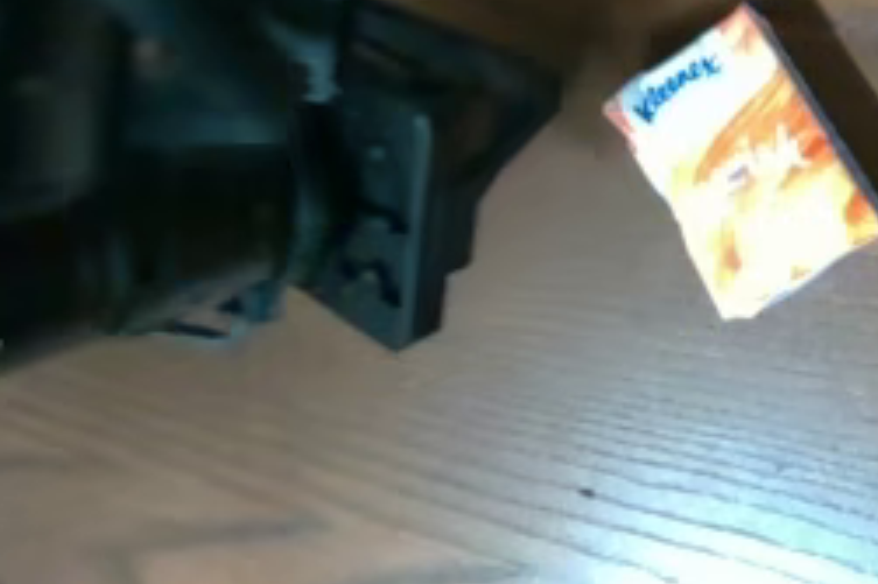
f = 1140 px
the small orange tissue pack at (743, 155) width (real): 48 millimetres
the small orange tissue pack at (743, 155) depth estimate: 308 millimetres
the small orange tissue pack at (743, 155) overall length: 70 millimetres
